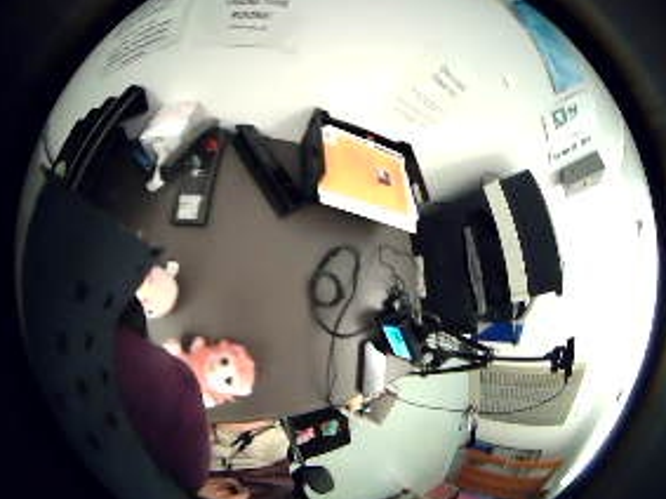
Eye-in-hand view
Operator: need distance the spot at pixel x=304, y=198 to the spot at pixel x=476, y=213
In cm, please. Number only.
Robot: 80.3
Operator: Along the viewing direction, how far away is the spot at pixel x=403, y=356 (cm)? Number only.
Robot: 40.6
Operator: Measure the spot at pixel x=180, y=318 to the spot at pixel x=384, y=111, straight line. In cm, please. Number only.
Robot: 71.8
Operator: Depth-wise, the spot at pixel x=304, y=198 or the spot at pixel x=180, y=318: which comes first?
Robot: spot at pixel x=180, y=318
